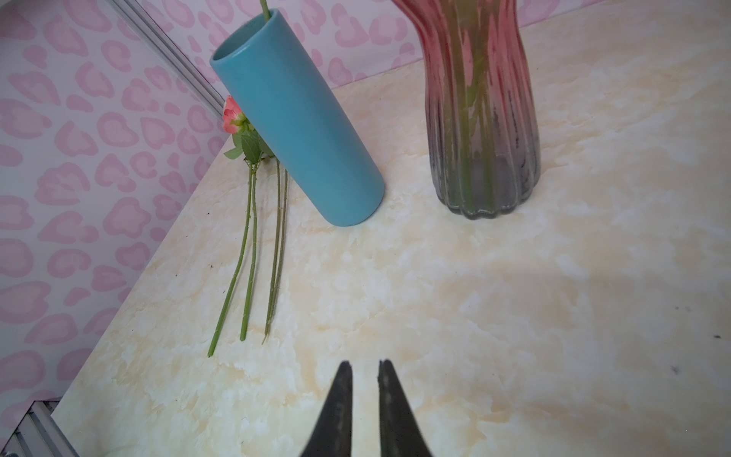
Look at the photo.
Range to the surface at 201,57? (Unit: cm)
66 centimetres

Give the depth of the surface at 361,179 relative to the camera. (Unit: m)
0.31 metres

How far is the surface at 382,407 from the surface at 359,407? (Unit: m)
0.20 metres

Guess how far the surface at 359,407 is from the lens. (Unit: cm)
24 centimetres

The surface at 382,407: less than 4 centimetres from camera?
nope

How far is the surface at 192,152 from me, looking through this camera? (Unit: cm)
72 centimetres

